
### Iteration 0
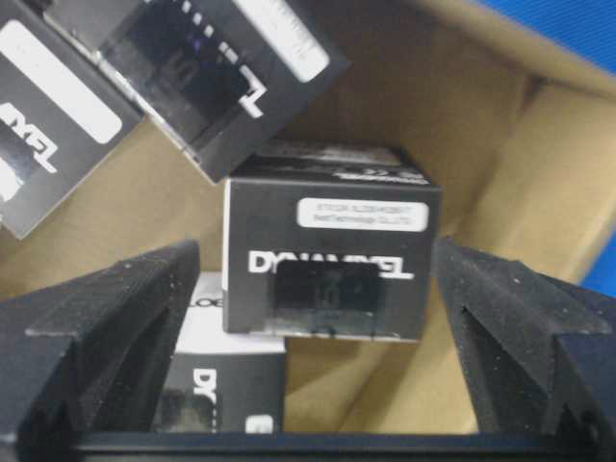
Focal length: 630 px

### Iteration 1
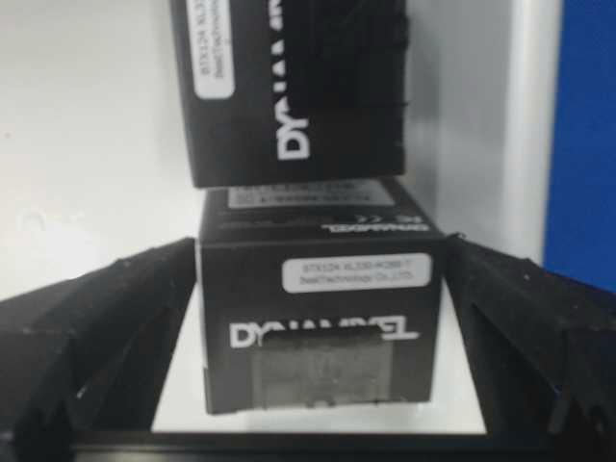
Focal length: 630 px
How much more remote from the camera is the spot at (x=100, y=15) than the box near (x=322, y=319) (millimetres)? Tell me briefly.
Estimated 45 millimetres.

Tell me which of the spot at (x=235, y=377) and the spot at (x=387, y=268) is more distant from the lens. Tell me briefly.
The spot at (x=235, y=377) is more distant.

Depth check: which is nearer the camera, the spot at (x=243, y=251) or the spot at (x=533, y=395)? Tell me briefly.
The spot at (x=533, y=395), it seems.

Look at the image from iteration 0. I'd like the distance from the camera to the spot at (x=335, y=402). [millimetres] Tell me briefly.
Close to 258 millimetres.

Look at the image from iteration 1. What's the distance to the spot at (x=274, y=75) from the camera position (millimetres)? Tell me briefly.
Its depth is about 134 millimetres.

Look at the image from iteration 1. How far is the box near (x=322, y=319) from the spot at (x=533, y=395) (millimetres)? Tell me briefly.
Around 44 millimetres.

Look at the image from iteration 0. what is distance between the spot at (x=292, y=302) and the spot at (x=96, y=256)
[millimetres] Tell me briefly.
approx 88 millimetres

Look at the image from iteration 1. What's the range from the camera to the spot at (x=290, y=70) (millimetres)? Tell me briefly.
134 millimetres, roughly.

